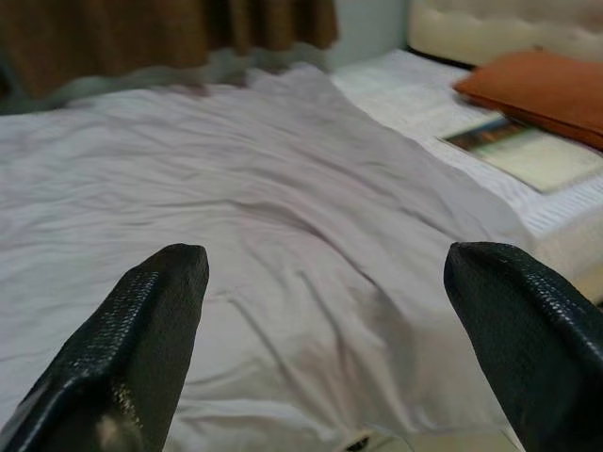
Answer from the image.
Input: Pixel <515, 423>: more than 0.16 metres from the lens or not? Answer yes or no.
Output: No.
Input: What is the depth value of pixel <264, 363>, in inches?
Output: I'd say 17.7 inches.
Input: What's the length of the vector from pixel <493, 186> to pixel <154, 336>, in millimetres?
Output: They're about 772 millimetres apart.
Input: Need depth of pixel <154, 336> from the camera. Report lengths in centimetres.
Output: 6.7 centimetres from the camera.
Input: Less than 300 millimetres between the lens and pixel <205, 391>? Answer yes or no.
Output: No.
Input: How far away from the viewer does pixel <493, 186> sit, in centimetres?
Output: Its depth is about 72.8 centimetres.
